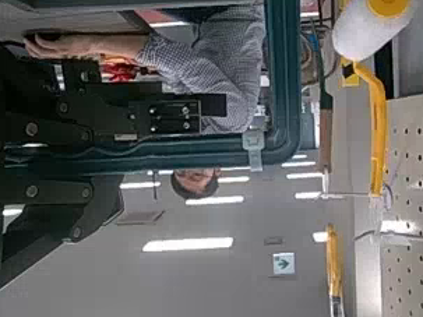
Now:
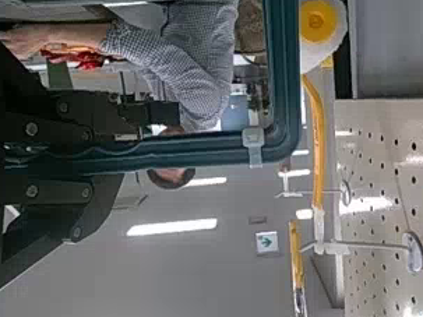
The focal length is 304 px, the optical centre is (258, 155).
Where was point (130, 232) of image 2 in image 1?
[146, 248]
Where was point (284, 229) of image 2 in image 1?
[302, 250]
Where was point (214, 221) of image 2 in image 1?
[230, 240]
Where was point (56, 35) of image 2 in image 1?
[97, 45]
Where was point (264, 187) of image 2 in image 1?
[282, 208]
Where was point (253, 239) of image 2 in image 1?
[270, 260]
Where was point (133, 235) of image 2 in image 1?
[148, 251]
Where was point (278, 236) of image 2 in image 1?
[295, 258]
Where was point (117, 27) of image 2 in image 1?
[154, 39]
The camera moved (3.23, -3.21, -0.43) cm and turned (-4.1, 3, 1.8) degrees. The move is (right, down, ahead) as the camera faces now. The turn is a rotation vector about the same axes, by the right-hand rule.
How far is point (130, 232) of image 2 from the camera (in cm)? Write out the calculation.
Match in image 1: (146, 248)
Lens distortion: small
With the camera's turn undone = (146, 248) rotated by (4.1, -3, -1.8) degrees = (133, 230)
Parallax in x = 133 − 130 = 3 px, too small to triangulate
Estimated depth ≈ 369.2 cm
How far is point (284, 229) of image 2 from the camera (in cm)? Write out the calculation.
Match in image 1: (302, 250)
Lens distortion: small
With the camera's turn undone = (302, 250) rotated by (4.1, -3, -1.8) degrees = (288, 225)
Parallax in x = 288 − 284 = 4 px, too small to triangulate
Estimated depth ≈ 352.0 cm
